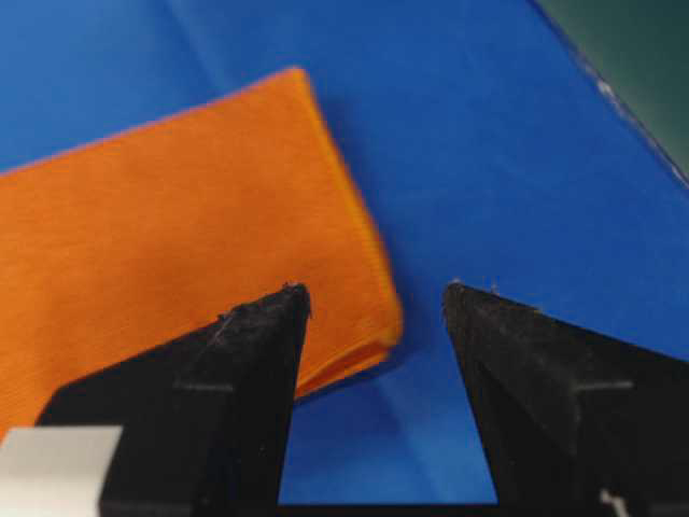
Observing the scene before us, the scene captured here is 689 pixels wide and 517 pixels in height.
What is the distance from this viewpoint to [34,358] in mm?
275

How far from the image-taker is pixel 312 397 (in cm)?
27.7

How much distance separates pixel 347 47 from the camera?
0.357 meters

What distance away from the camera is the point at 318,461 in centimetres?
26.6

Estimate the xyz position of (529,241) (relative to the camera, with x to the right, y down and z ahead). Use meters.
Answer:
(0.082, -0.012, 0.303)

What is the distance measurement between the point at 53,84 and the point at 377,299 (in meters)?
0.199

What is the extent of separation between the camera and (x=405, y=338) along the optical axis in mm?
286

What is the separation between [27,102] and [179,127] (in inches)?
3.31

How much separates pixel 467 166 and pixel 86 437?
0.268m

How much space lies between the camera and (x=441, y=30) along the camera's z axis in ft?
1.183

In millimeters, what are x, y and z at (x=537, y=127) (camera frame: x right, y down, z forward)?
(93, -67, 330)

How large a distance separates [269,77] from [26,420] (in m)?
0.194

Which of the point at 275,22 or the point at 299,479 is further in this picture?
the point at 275,22

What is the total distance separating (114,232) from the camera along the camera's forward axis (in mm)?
302

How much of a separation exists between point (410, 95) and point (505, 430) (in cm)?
24.3

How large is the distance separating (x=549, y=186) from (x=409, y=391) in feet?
0.378

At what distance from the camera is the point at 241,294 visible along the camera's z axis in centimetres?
29.1

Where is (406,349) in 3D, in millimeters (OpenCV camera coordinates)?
(27, 33, 284)

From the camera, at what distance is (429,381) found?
10.93 inches

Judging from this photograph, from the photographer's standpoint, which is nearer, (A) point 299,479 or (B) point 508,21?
(A) point 299,479
